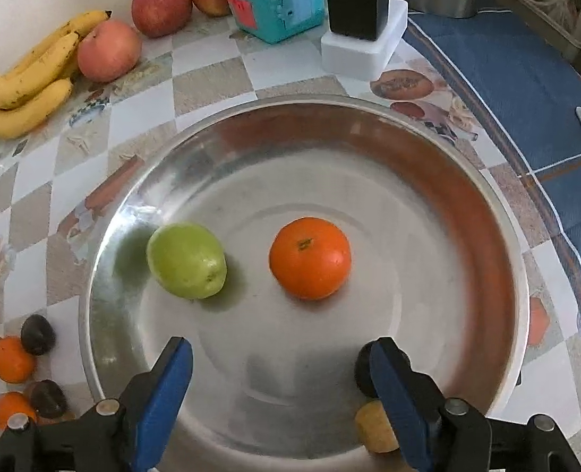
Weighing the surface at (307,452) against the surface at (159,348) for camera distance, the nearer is the surface at (307,452).
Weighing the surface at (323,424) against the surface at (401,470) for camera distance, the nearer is the surface at (401,470).
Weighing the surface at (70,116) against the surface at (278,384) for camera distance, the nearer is the surface at (278,384).
